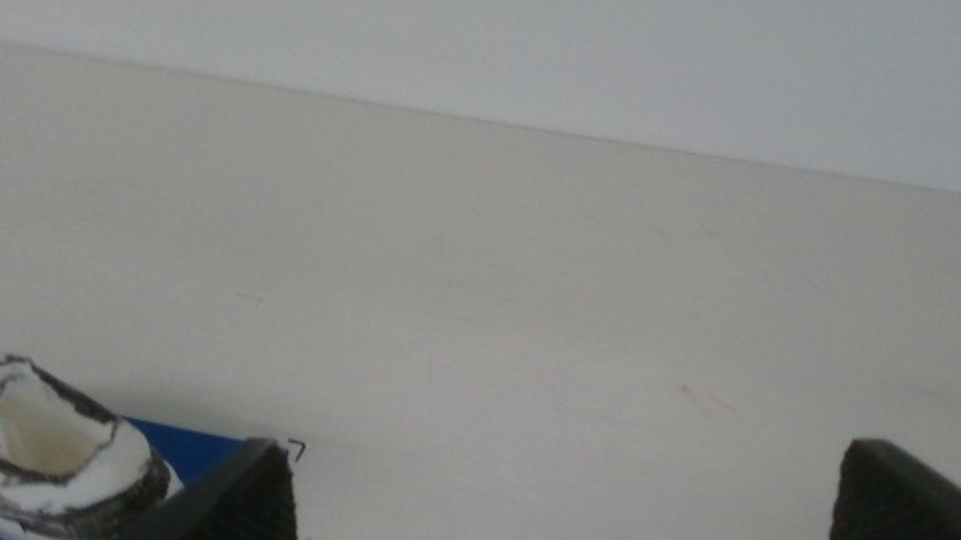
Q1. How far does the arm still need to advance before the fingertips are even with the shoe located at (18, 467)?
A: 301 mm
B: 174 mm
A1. B

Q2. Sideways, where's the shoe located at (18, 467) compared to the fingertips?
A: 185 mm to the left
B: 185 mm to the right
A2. A

